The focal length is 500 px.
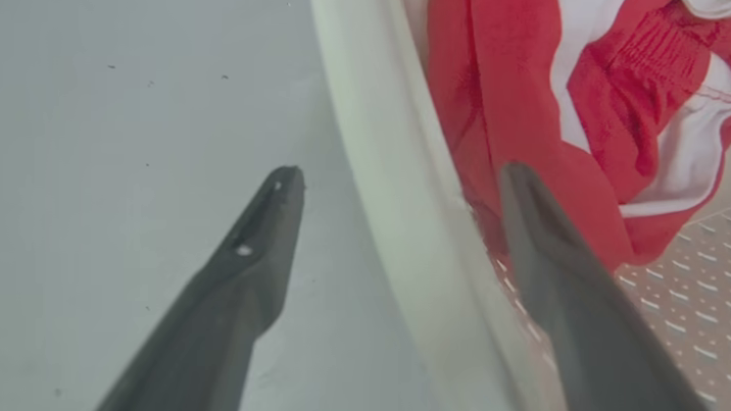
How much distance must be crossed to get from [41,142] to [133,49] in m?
0.066

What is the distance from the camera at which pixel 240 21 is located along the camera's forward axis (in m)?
0.233

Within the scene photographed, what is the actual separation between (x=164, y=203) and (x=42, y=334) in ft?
0.287

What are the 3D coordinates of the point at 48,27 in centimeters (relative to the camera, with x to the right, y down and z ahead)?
(-15.0, -8.5, 24.0)

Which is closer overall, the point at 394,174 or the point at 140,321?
the point at 394,174

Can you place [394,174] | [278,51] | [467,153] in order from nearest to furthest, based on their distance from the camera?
[394,174] < [467,153] < [278,51]

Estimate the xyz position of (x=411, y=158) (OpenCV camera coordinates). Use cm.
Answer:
(0.7, -0.7, 7.5)

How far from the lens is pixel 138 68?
24.2 cm

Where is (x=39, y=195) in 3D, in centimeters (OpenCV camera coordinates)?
(-16.0, -0.6, 25.9)

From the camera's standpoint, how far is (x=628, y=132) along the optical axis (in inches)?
7.21

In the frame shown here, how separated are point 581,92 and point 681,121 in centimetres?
4.2

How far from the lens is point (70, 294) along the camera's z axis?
0.867ft

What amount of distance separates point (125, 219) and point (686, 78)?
0.260 meters

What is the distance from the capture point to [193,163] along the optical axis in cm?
25.2

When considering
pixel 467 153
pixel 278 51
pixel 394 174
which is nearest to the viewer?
pixel 394 174

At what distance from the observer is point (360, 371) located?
10.69 inches

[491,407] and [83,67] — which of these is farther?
[83,67]

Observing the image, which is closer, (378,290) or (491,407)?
(491,407)

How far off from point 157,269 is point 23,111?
0.328ft

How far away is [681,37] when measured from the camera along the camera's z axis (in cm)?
16.6

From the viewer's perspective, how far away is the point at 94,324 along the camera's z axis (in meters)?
0.266

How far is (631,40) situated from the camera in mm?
169

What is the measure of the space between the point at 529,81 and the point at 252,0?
0.141 metres
